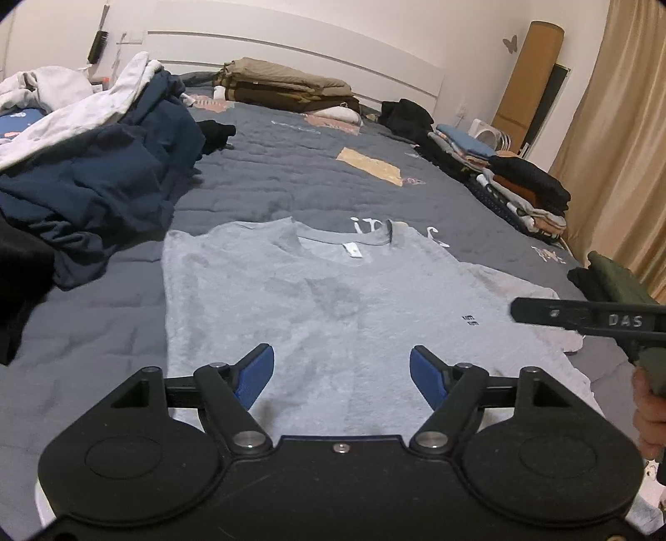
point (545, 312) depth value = 16.7 cm.
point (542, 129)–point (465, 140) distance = 101.2 cm.
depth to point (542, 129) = 155.8 cm.
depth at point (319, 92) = 122.1 cm.
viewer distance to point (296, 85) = 113.7 cm.
